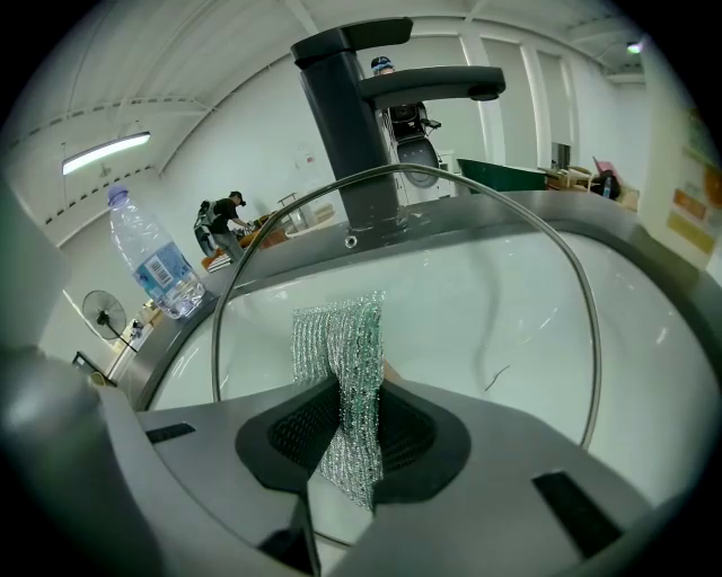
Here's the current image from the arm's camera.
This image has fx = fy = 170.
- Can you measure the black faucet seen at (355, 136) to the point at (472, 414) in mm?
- Approx. 179 millimeters
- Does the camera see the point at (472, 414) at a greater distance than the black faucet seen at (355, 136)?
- No
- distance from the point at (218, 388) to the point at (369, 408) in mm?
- Approx. 156 millimeters
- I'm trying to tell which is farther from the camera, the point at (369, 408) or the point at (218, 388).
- The point at (218, 388)
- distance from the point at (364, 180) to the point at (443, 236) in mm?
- Approx. 77 millimeters
